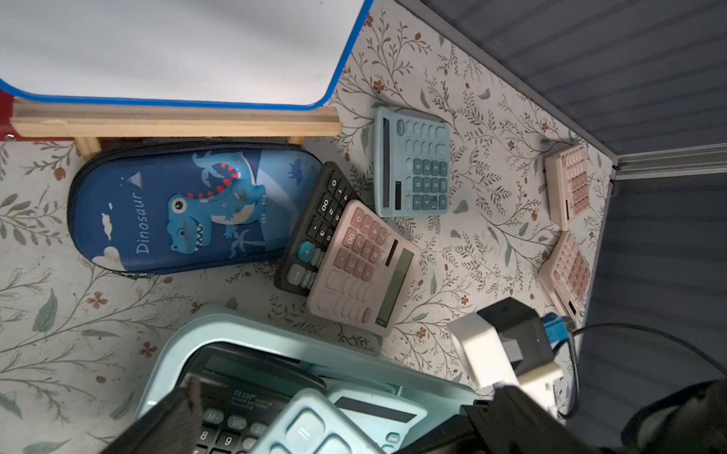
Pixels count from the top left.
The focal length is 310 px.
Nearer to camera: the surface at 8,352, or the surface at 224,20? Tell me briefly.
The surface at 224,20, it seems.
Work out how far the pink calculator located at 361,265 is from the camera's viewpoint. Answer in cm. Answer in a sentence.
I'd estimate 34.6cm.
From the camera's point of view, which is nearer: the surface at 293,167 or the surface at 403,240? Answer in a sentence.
The surface at 293,167 is closest.
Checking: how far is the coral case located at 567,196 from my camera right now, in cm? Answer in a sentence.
I'd need a view that shows the coral case, and this one doesn't.
